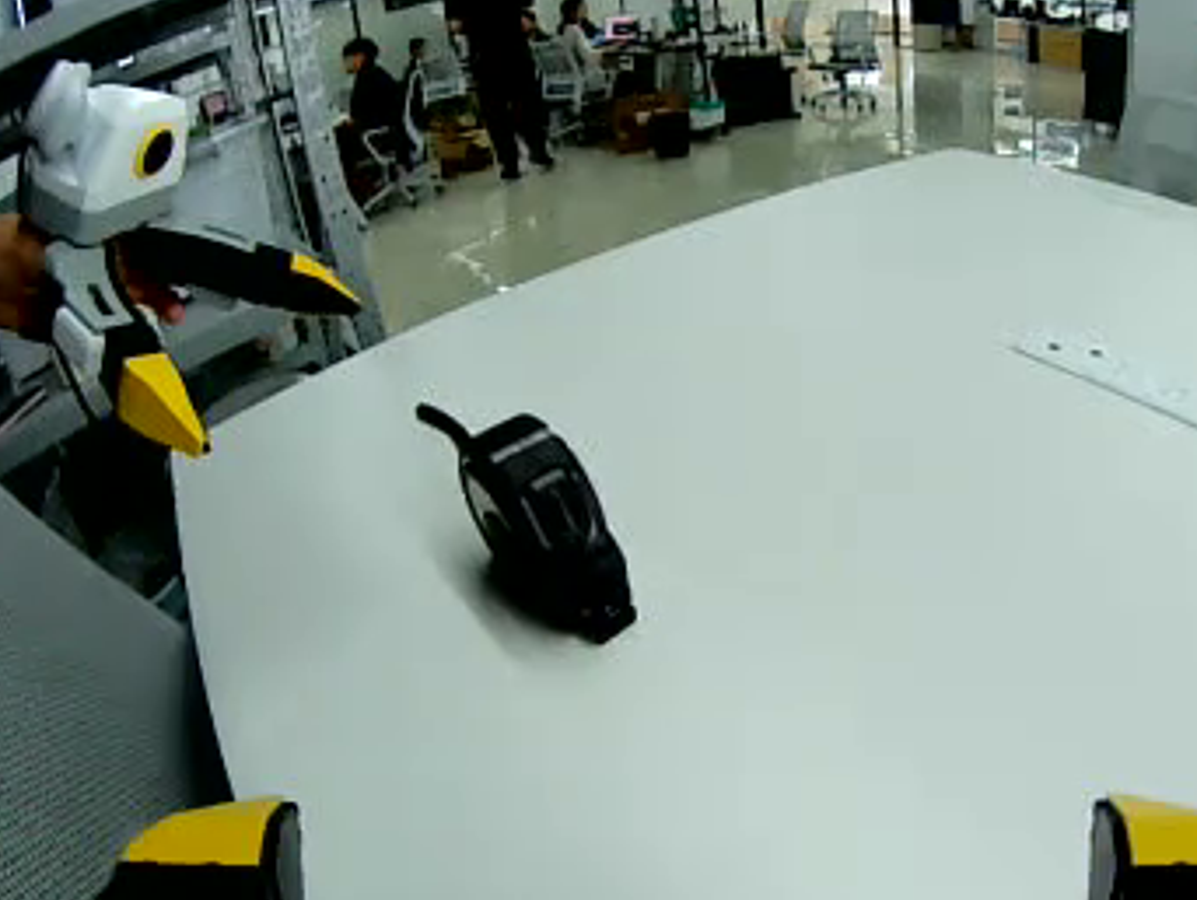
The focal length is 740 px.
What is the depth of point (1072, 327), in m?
0.549
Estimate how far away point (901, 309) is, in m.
0.598
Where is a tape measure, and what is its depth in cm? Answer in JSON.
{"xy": [547, 537], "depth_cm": 32.5}
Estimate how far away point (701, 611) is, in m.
0.348
